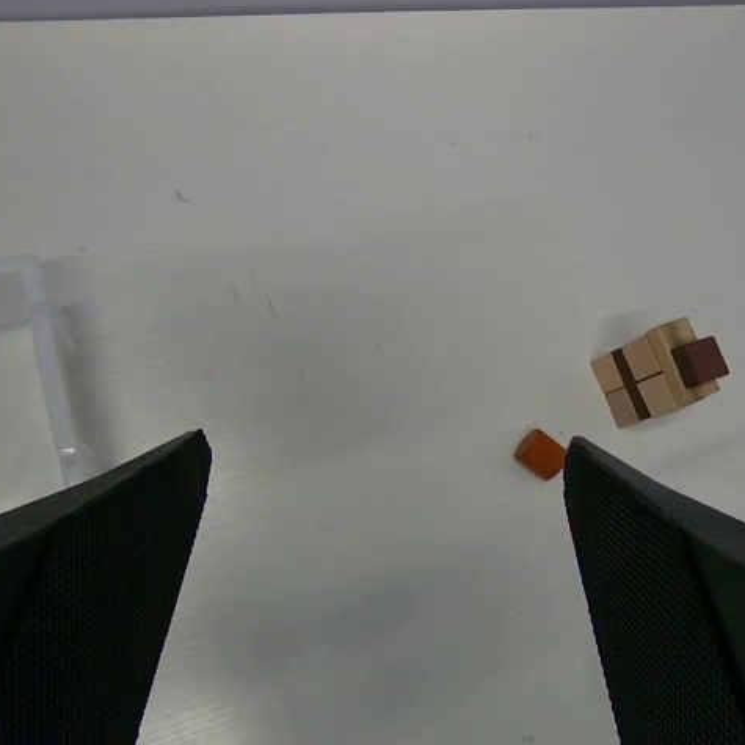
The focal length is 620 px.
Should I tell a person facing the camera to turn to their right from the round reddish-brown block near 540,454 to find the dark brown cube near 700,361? no
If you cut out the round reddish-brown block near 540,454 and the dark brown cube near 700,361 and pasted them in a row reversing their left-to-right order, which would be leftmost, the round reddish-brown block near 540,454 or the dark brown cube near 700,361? the dark brown cube
